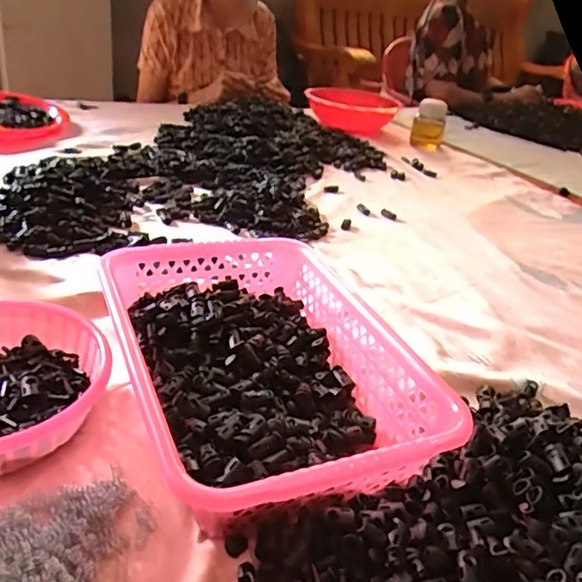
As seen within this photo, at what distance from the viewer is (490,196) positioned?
1069mm

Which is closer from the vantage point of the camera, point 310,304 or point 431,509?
point 431,509

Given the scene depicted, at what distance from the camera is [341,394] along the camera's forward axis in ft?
1.555

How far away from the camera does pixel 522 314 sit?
671 mm

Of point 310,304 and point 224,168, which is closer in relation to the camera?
point 310,304

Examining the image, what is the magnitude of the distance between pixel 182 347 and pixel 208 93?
3.607 ft

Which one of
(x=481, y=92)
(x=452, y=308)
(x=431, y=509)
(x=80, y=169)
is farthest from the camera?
(x=481, y=92)

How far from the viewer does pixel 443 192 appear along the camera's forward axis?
106.7cm

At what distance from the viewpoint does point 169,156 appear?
0.942 metres

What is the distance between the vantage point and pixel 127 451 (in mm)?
410

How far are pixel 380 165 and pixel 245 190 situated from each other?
397 millimetres

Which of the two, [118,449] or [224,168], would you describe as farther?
[224,168]

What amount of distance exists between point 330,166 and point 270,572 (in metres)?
0.850

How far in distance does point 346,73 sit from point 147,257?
2261 mm

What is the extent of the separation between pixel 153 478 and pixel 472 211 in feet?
2.556

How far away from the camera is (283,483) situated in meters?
0.311

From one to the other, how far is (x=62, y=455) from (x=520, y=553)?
1.048 feet

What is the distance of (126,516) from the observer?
1.182 feet

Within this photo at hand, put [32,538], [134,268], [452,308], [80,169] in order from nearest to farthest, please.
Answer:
[32,538] → [134,268] → [452,308] → [80,169]

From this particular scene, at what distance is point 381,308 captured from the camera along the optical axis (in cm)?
63.6

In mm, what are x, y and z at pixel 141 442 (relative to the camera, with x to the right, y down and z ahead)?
(-113, 115, 416)

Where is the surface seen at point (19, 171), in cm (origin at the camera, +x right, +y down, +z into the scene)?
(-37.6, -16.5, 76.2)

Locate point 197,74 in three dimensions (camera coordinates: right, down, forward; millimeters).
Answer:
(-254, -588, 1496)
